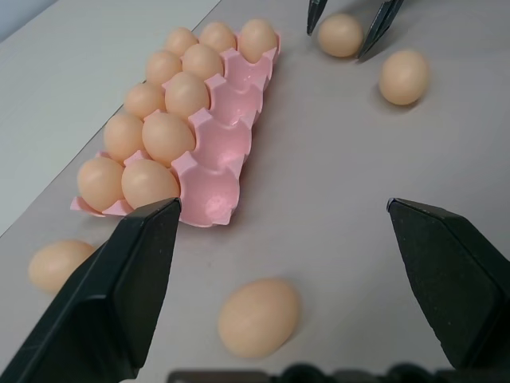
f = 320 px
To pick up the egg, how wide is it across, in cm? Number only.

4.8

